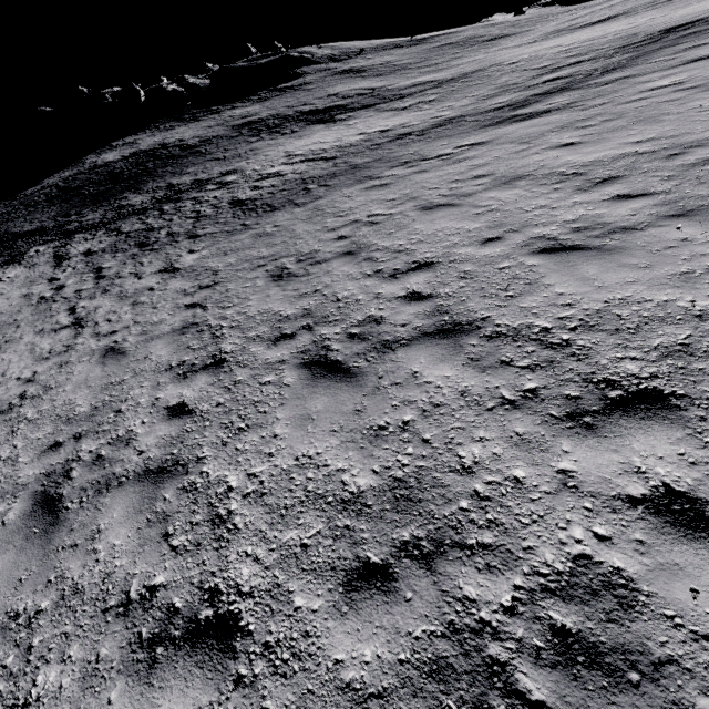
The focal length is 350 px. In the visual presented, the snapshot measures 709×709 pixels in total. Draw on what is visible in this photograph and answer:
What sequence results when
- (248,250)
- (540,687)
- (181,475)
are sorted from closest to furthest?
(540,687) → (181,475) → (248,250)

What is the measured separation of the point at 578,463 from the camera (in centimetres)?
294

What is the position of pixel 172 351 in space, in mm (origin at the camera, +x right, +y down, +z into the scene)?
(-3649, -55, 7098)

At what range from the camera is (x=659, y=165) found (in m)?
6.70

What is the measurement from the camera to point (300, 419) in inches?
174

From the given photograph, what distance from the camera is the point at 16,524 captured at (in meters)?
4.60

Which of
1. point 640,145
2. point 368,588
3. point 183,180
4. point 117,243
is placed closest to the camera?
point 368,588

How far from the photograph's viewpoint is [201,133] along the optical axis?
3578cm

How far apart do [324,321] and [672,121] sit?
959cm

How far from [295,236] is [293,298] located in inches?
160

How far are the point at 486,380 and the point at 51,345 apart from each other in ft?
37.9

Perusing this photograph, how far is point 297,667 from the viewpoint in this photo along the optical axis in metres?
2.49

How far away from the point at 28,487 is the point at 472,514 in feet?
20.1

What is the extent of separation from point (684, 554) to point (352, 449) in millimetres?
2640

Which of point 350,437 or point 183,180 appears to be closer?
point 350,437

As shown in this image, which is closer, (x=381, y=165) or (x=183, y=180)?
(x=381, y=165)

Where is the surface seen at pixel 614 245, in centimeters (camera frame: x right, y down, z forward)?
(378, -159, 516)

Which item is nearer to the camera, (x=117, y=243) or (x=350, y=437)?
(x=350, y=437)

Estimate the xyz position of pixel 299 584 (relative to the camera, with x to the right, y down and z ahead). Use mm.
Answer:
(-450, 1888, 2912)

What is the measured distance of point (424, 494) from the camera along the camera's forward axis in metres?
3.16

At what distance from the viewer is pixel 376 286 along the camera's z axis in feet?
21.3

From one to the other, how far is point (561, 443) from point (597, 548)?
877mm

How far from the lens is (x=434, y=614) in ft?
8.11
